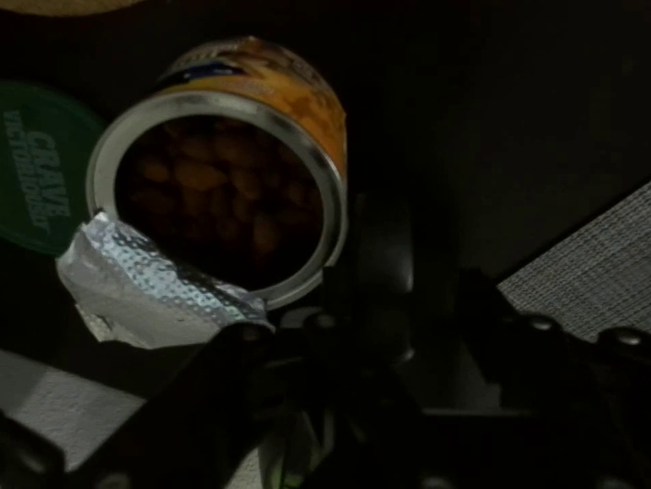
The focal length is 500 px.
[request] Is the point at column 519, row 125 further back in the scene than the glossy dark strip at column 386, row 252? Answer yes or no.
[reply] Yes.
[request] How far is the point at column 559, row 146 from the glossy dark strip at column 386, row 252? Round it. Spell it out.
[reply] Eleven centimetres.
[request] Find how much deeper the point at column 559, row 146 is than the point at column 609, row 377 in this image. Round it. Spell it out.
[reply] Nine centimetres.
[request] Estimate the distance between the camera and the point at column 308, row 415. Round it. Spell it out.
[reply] Twelve centimetres.
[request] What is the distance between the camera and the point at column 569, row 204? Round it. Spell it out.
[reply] Twenty-three centimetres.
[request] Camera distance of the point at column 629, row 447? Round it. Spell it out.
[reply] Eight centimetres.
